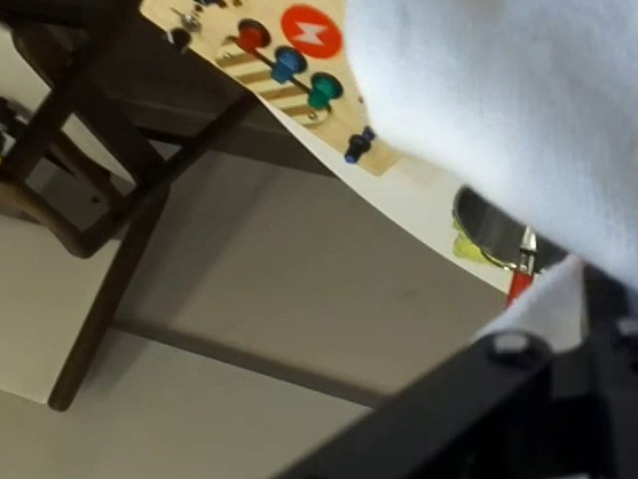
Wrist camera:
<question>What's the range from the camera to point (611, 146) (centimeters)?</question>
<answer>13.5 centimeters</answer>
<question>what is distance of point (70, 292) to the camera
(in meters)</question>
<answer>1.614 meters</answer>
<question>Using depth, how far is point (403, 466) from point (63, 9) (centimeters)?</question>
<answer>160.2 centimeters</answer>
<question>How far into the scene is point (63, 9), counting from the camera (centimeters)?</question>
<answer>157.5 centimeters</answer>
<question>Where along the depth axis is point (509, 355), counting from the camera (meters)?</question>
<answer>0.117 meters</answer>
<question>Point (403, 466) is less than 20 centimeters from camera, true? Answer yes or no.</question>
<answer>yes</answer>
